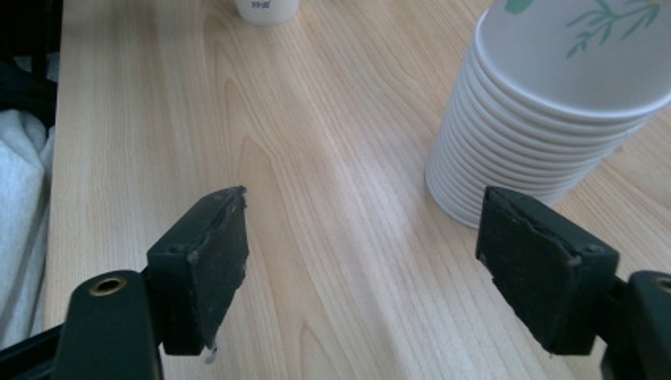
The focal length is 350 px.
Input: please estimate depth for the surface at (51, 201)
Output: Roughly 21.2 cm.
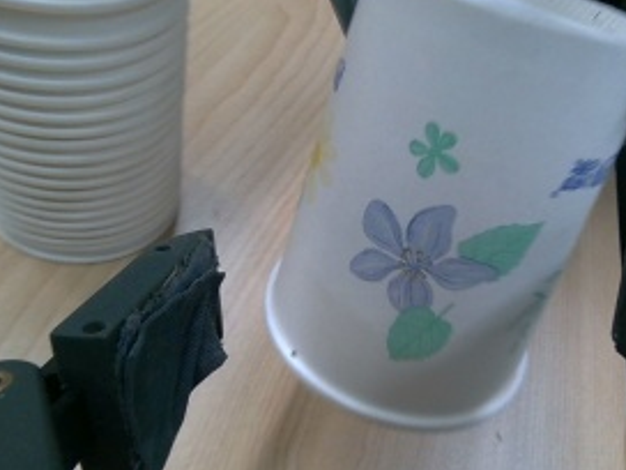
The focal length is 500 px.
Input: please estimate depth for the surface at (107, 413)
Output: Roughly 6.3 cm.
